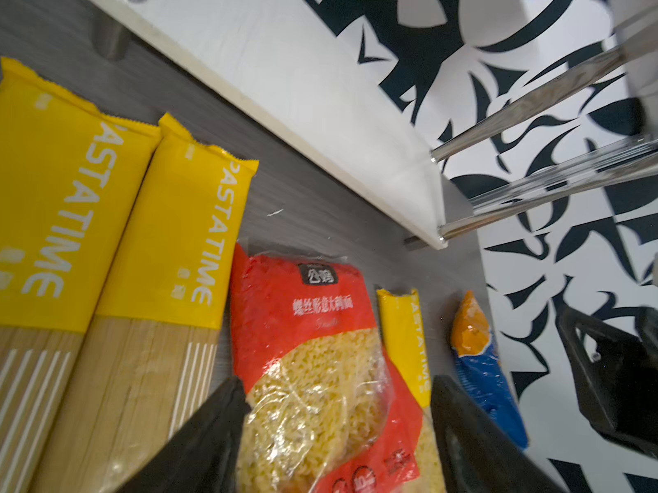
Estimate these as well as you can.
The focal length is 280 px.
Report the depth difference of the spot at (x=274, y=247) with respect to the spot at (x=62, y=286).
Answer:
Approx. 13.9 cm.
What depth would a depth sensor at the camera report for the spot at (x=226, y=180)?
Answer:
Approx. 24.7 cm.
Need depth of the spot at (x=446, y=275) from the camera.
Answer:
Approx. 58.7 cm.
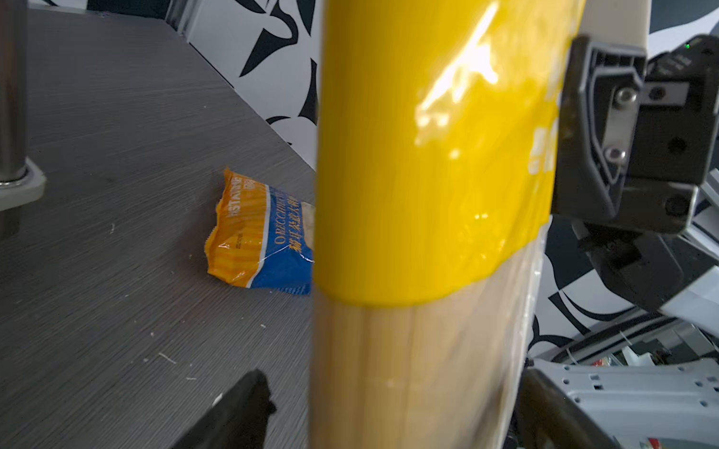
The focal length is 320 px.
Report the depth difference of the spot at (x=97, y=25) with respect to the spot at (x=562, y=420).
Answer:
Approx. 43.0 cm.
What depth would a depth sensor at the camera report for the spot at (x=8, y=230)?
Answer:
Approx. 28.6 cm.
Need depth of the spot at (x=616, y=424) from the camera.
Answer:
Approx. 30.3 cm.
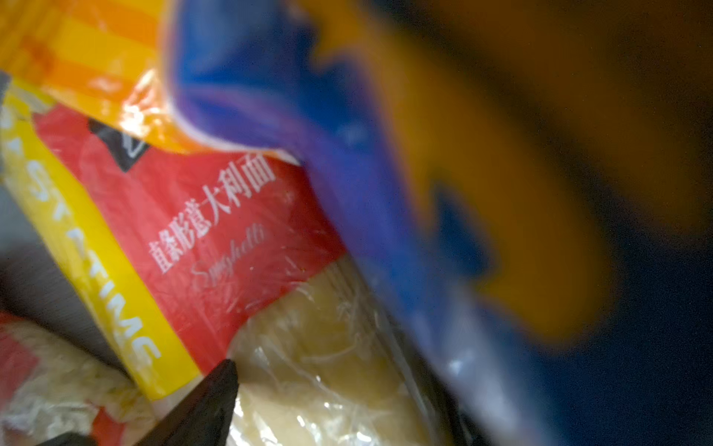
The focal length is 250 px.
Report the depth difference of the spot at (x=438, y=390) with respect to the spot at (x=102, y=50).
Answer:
Approx. 2.8 cm.
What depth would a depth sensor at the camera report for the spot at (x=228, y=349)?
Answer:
Approx. 9.7 cm.
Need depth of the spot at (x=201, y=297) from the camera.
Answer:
Approx. 9.6 cm.
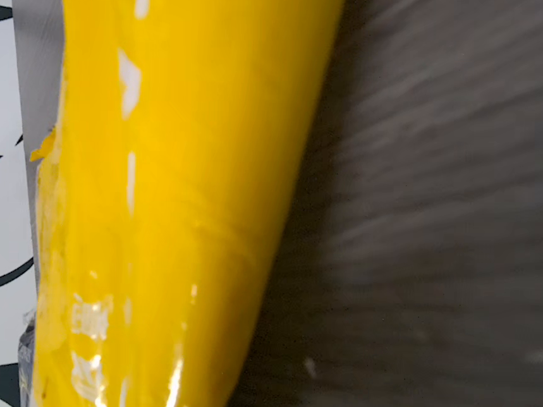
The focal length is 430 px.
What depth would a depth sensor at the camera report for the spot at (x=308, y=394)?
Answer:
Approx. 7.7 cm.
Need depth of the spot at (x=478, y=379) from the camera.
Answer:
Approx. 5.6 cm.
